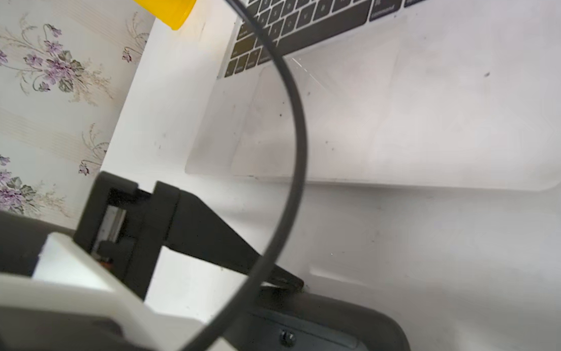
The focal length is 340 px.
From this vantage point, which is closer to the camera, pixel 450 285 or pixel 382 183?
pixel 450 285

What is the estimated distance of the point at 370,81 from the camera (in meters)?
0.18

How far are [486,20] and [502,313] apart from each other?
0.365ft

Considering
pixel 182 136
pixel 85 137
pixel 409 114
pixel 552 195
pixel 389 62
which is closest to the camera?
pixel 552 195

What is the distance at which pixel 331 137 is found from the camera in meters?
0.19

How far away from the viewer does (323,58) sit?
0.744ft

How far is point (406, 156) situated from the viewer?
149mm

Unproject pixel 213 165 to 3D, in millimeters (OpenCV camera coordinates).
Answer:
(-55, -6, 300)

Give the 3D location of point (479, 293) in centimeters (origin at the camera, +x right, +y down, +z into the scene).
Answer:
(7.2, 4.0, 11.3)

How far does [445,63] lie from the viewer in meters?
0.15

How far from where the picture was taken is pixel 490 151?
0.396ft

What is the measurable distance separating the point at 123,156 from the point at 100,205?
0.49 metres

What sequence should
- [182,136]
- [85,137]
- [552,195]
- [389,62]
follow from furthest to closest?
[85,137]
[182,136]
[389,62]
[552,195]

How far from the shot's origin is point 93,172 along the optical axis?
72.9 cm

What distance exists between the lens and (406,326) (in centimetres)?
12.9

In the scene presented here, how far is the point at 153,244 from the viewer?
13.2cm

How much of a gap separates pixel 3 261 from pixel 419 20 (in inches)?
7.73

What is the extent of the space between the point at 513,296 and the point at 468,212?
33mm

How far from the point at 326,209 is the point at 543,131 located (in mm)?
105

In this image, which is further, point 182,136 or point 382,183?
point 182,136

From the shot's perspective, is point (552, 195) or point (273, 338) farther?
point (273, 338)

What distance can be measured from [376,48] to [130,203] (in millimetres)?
143

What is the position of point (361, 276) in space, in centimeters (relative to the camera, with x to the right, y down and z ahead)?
(3.9, 4.5, 15.4)
